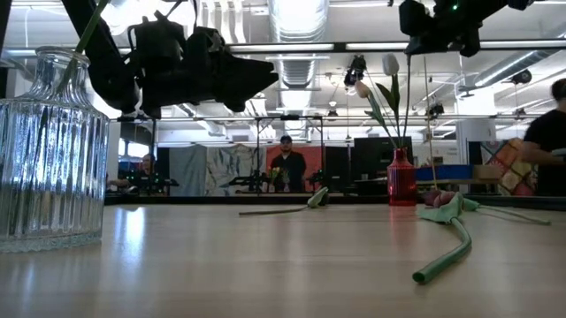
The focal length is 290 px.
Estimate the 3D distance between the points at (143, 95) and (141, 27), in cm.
11.2
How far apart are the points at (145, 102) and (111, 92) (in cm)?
4.8
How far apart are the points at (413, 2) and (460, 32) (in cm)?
10.2
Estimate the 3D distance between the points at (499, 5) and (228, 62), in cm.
43.4
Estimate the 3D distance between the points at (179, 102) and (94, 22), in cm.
16.5
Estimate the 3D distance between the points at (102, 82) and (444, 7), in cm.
58.3
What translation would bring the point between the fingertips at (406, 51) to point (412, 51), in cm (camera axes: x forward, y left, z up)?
-2.2, -0.4, -0.8
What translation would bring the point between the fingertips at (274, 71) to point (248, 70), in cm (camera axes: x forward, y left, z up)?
-2.6, 3.6, -0.5
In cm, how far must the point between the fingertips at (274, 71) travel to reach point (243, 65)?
5.1
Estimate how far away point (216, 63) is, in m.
0.405
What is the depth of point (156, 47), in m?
0.447
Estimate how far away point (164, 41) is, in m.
0.452
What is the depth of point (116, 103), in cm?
43.8
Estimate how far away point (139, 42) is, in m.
0.457
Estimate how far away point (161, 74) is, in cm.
44.4
